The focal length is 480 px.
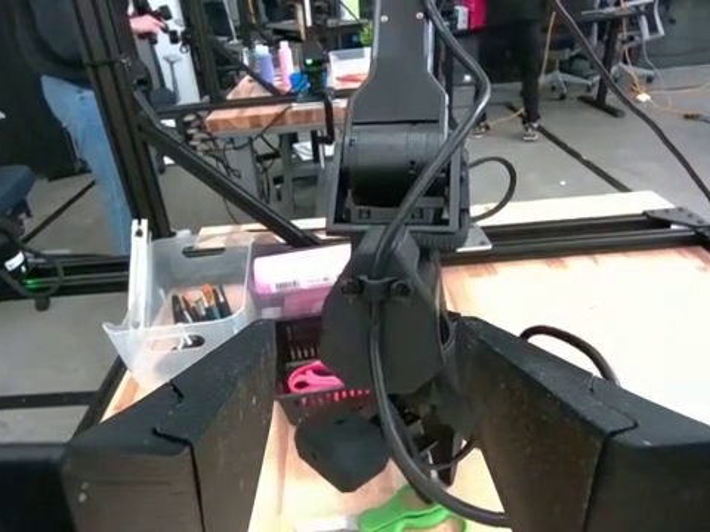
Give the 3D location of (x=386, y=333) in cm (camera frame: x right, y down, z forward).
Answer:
(1.5, 3.2, 23.3)

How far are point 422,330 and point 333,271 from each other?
0.977 ft

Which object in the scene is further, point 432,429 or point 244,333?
point 432,429

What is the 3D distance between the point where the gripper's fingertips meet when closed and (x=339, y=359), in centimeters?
13.4

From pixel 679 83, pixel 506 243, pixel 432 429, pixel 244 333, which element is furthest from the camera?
pixel 679 83

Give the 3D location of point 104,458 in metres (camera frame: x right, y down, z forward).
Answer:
(-0.021, 0.016, 0.039)

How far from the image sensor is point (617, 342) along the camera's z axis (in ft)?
1.670

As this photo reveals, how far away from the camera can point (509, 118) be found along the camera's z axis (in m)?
3.964

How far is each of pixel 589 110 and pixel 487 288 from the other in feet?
13.297

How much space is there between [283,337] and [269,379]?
41.2 centimetres

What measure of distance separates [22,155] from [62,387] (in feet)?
8.599

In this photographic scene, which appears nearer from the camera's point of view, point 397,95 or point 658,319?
point 397,95

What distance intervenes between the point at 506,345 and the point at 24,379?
2188mm

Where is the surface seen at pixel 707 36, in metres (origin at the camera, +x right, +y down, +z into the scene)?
(3.270, -2.136, 4.584)

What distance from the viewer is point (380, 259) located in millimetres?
224

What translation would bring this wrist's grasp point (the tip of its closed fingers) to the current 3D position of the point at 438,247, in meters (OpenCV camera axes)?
(0.041, -0.028, 0.160)

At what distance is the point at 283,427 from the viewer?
1.447 ft

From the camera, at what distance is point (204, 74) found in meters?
1.661

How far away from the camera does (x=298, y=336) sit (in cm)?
50.0

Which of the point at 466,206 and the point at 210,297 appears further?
the point at 210,297

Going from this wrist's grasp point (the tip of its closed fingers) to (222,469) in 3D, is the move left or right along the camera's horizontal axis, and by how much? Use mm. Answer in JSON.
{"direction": "left", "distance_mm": 24}

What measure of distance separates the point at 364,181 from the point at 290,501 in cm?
26.0

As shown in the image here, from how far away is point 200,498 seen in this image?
6.0 centimetres

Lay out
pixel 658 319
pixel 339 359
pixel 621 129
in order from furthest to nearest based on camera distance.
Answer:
pixel 621 129, pixel 658 319, pixel 339 359

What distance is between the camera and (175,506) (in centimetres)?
5.3

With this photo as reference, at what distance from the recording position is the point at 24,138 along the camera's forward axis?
11.340 ft

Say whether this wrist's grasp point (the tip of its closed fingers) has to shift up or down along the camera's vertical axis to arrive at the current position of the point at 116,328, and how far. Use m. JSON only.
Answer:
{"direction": "down", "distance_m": 0.043}
